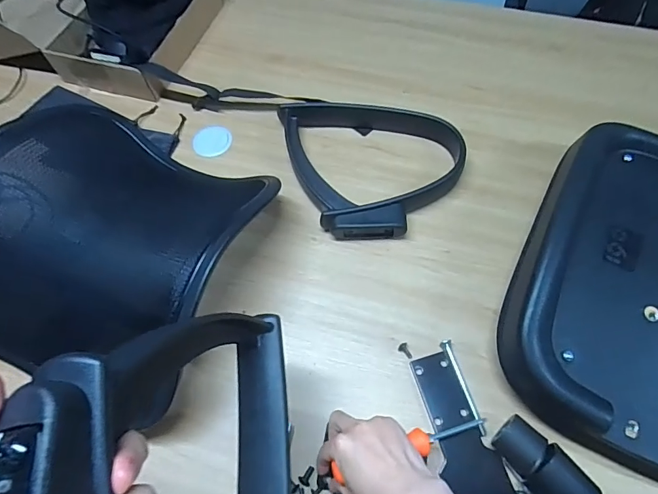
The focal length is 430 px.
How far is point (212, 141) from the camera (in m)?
0.743
